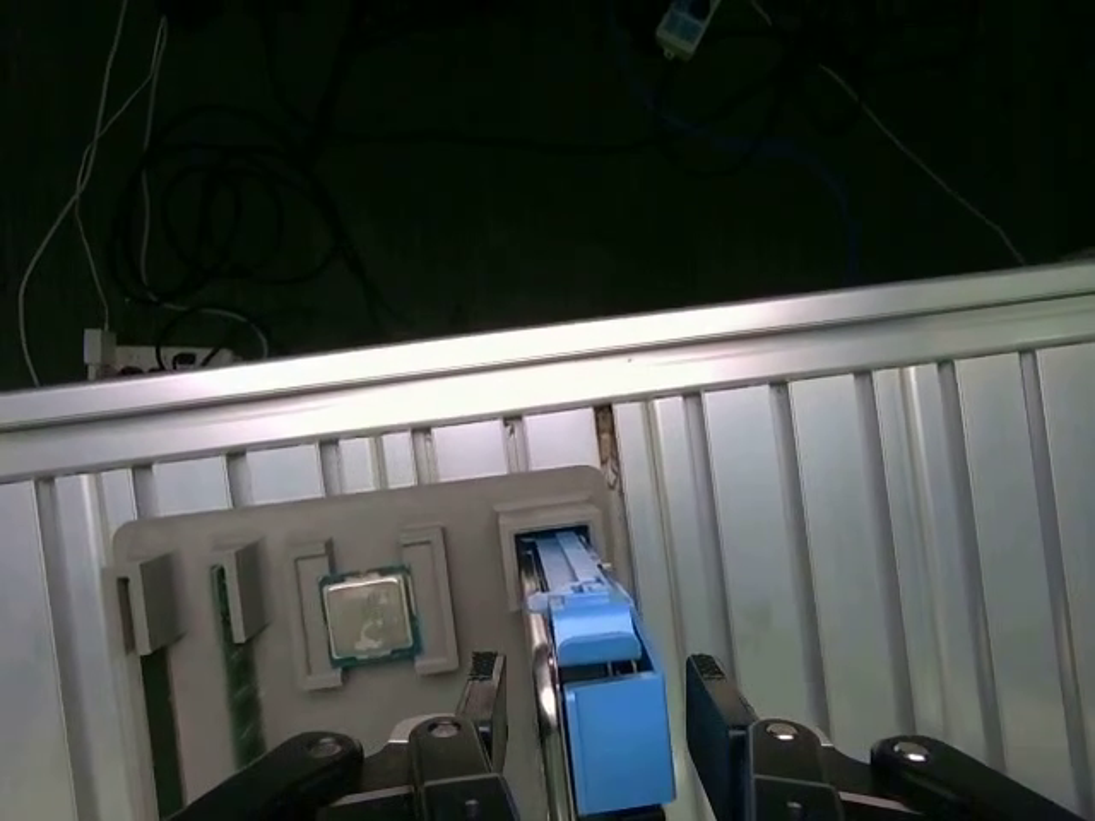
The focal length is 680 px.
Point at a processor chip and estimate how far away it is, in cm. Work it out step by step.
Position in the image: (368, 618)
Opposite edges: (324, 624), (415, 610)
Apparent size = √((415 - 324)² + (624 - 610)²) = 92 px
Physical size ≈ 3.7 cm
Depth = focal length × physical size / apparent size = 680 × 3.7 / 92 = 27.3 cm
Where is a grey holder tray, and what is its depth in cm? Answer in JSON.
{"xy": [447, 503], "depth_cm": 28.6}
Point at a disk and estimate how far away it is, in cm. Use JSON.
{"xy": [582, 606], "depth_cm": 15.8}
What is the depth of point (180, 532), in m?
0.278
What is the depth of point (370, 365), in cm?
29.2
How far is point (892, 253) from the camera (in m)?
1.163
